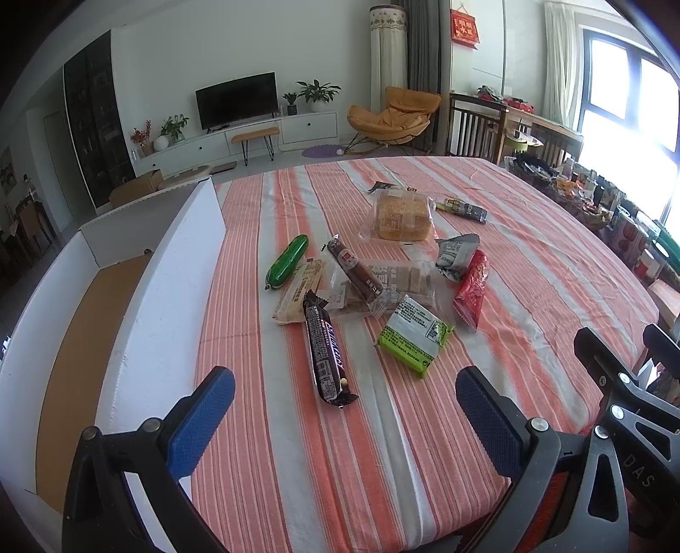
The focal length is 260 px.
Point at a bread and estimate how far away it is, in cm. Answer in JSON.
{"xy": [402, 218], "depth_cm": 32.4}
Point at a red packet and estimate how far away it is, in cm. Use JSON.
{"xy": [468, 300], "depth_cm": 24.7}
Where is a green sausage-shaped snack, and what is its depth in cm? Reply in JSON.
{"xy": [284, 266], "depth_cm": 30.0}
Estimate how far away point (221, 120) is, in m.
2.155
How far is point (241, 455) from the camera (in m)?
0.168
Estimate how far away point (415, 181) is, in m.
0.524
